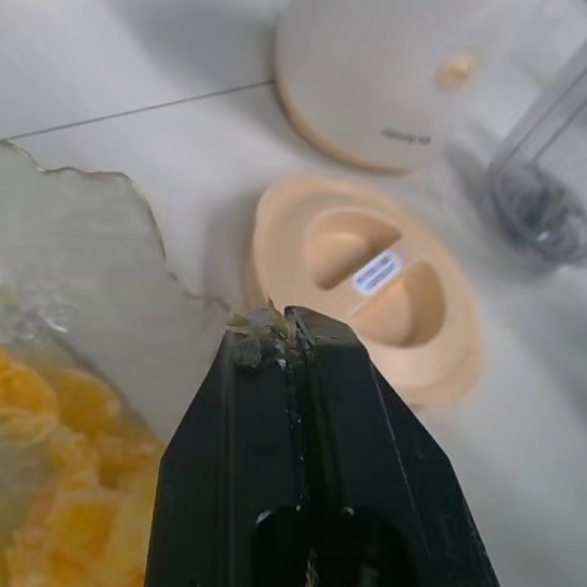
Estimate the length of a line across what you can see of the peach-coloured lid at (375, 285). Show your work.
Real size: about 13.7 cm
Endpoints: (257, 212), (481, 352)
Size in pixels = sqrt((481 - 257)^2 + (352 - 212)^2) = 264 px
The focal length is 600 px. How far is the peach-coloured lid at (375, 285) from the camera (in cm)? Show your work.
Distance from the camera = focal length * real size / size in pixels = 600 * 13.7 / 264 = 31.1 cm
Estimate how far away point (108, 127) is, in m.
0.307
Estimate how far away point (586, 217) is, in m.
0.365
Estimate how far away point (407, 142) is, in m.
0.366
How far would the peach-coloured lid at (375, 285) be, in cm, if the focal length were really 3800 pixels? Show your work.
Distance from the camera = focal length * real size / size in pixels = 3800 * 13.7 / 264 = 197.2 cm
